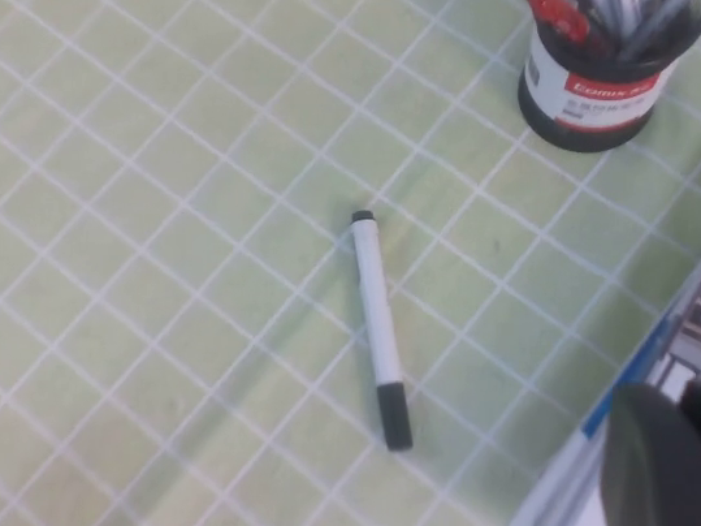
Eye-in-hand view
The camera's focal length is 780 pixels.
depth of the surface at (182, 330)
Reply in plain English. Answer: Relative to the camera, the surface at (182, 330) sits at a depth of 47.6 cm.
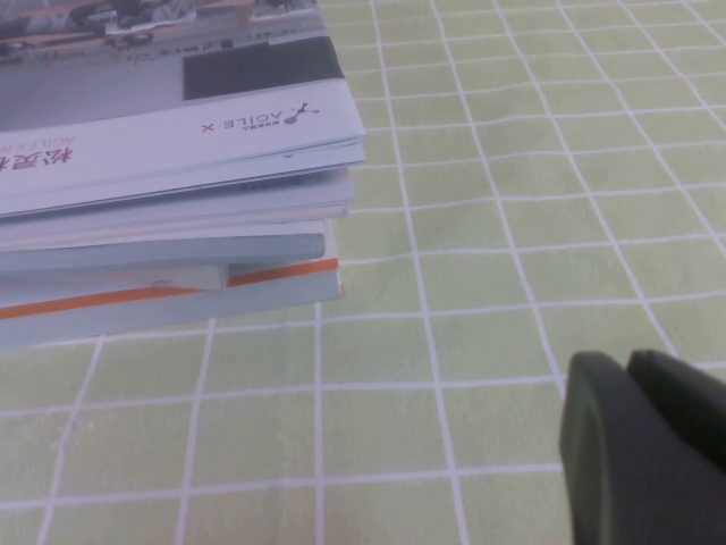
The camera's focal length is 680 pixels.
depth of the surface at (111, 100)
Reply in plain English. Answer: Relative to the camera, the surface at (111, 100) sits at a depth of 33.0 cm.
